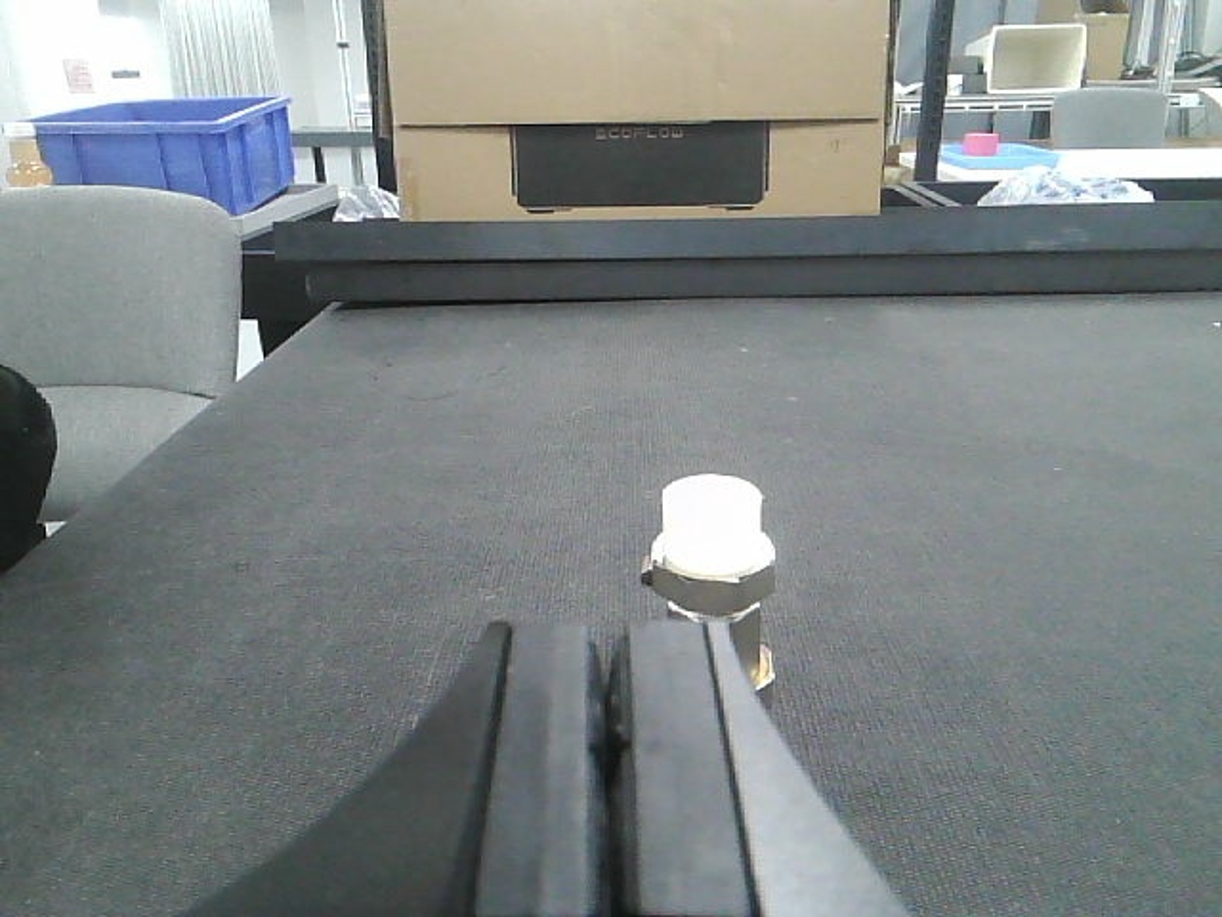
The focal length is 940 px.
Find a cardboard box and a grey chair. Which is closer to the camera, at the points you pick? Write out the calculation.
Cardboard box: pixel (642, 104), depth ≈ 85.7 cm
Grey chair: pixel (104, 304), depth ≈ 114.0 cm
Depths: 85.7 < 114.0
Answer: cardboard box
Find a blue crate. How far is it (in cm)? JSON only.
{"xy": [170, 148], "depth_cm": 140.7}
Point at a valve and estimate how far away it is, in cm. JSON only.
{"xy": [713, 564], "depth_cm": 30.2}
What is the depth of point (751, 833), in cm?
7.2
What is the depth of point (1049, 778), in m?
0.308
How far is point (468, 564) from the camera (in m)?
0.444
